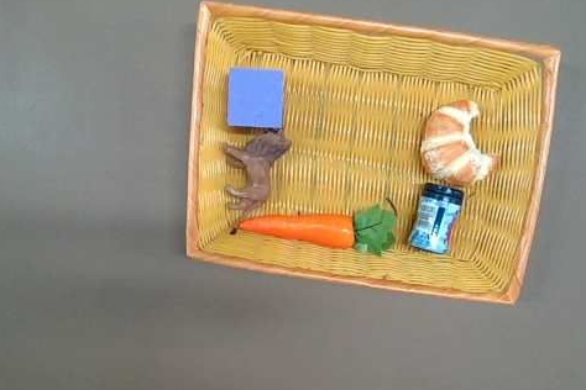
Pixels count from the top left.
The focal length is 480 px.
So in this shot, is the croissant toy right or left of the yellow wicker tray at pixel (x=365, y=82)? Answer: right
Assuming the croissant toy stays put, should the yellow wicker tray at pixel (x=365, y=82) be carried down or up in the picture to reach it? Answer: down
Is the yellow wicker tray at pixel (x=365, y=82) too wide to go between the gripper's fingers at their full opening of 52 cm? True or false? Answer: false
